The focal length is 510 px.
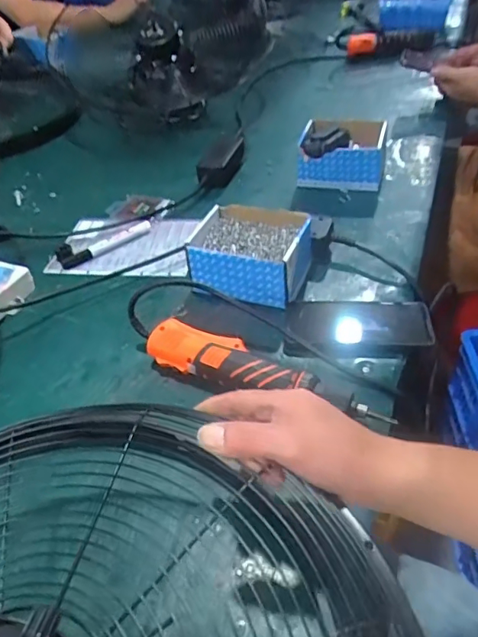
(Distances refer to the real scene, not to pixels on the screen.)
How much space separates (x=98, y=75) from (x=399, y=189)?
2.507ft

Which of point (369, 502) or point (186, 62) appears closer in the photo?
point (369, 502)

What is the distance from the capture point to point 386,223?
2.436 feet

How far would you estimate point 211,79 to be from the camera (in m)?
1.27

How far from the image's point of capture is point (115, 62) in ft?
3.70

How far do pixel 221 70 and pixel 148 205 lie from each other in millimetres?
533

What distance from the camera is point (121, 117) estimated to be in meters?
1.06

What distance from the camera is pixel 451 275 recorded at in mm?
1091

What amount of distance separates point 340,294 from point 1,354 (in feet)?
1.37

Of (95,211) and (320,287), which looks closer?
(320,287)

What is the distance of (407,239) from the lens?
699mm

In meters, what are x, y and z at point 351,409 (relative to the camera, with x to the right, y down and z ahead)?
(0.105, 0.085, 0.478)

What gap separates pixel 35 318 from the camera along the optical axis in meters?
0.65

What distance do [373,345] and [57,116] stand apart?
0.99 metres

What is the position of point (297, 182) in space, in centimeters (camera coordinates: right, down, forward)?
(9.7, -22.5, 84.8)

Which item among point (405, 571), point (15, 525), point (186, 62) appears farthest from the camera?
point (186, 62)

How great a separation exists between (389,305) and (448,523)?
290 mm

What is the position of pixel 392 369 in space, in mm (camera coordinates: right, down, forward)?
(161, 53, 536)

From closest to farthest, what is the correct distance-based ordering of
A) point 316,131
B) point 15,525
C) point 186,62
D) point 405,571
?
point 15,525
point 405,571
point 316,131
point 186,62

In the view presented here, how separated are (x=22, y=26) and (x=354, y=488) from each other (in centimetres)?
205.1

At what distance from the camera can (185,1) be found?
154.5 centimetres

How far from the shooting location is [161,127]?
41.69 inches

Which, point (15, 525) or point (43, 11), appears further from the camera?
point (43, 11)
